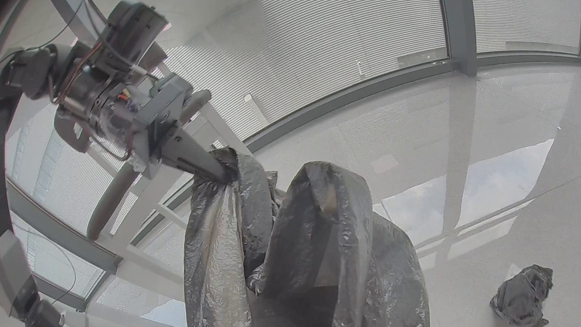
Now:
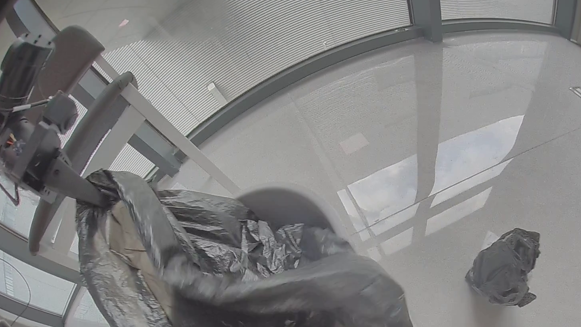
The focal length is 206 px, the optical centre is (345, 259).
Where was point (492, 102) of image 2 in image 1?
[519, 140]
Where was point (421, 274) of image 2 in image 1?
[451, 297]
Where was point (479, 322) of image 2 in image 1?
out of view
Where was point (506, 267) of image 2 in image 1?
[524, 295]
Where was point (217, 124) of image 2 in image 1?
[261, 142]
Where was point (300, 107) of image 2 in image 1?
[342, 134]
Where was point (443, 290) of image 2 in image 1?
[470, 312]
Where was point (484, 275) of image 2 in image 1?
[506, 301]
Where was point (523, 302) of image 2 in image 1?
[537, 325]
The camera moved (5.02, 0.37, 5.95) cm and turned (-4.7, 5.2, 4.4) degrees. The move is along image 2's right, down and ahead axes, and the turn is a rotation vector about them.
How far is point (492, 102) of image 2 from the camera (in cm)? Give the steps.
Same point in image 1: (519, 140)
Lens distortion: too large to triangulate
Estimated depth ≈ 45.4 cm
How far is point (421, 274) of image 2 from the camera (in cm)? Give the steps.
Same point in image 1: (451, 297)
Lens distortion: too large to triangulate
Estimated depth ≈ 36.5 cm
